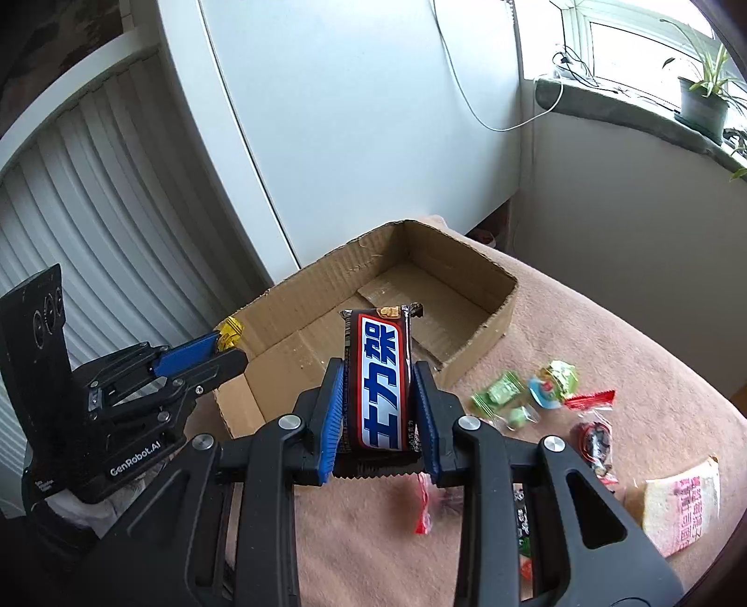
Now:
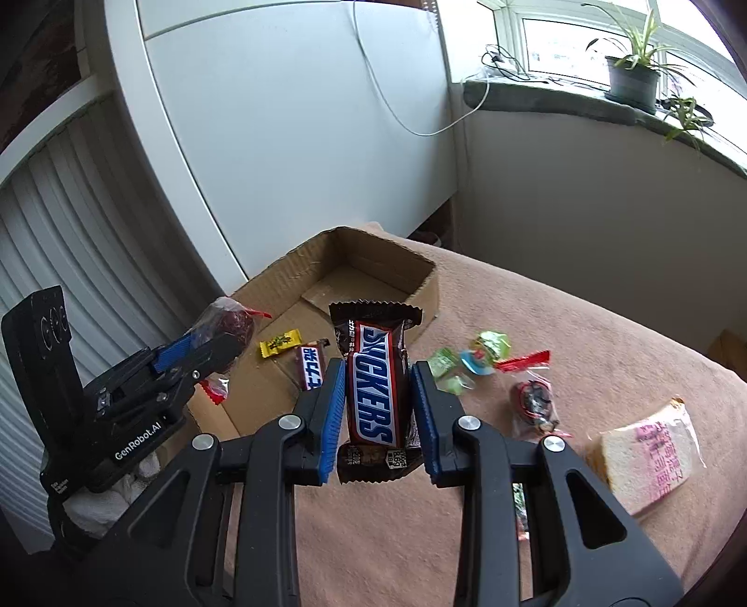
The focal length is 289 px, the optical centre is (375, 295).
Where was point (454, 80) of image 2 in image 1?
[526, 76]
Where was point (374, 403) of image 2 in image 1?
moved
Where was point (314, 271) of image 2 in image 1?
[375, 265]
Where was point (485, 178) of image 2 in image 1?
[549, 183]
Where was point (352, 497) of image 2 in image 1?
[394, 524]
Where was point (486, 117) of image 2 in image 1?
[557, 120]
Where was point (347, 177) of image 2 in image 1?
[414, 164]
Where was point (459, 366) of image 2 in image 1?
[524, 395]
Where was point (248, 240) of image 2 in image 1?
[303, 223]
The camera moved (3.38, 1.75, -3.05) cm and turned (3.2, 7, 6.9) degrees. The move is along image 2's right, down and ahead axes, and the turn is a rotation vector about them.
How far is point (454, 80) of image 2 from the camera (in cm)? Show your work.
In image 1: (526, 76)
Lens distortion: too large to triangulate
Depth by eye ≈ 54.7 cm
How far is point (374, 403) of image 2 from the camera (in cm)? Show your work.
In image 1: it moved, so can't triangulate
Depth by eye ≈ 10.5 cm
